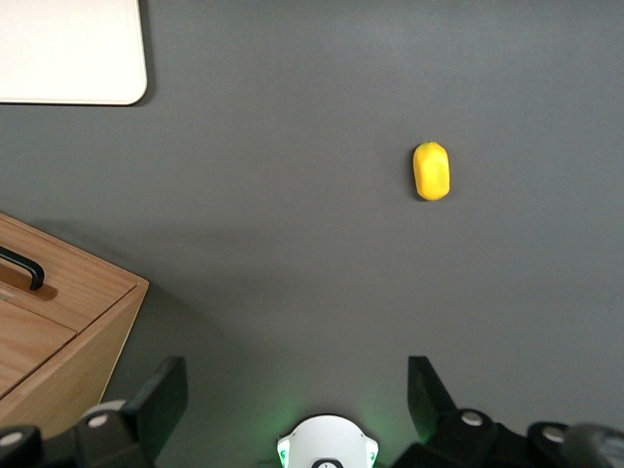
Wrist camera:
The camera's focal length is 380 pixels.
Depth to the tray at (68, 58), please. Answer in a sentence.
In camera coordinates, the tray at (68, 58) has a depth of 50.6 centimetres.
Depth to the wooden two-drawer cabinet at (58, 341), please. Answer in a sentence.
In camera coordinates, the wooden two-drawer cabinet at (58, 341) has a depth of 41.9 centimetres.
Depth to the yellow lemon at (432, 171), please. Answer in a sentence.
In camera coordinates, the yellow lemon at (432, 171) has a depth of 50.4 centimetres.
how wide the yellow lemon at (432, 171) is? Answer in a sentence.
The real-world width of the yellow lemon at (432, 171) is close to 4.9 centimetres.
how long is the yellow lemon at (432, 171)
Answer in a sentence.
The object referred to as the yellow lemon at (432, 171) is roughly 8.1 centimetres long.
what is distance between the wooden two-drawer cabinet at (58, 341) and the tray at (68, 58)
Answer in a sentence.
The distance from the wooden two-drawer cabinet at (58, 341) to the tray at (68, 58) is 37.3 centimetres.
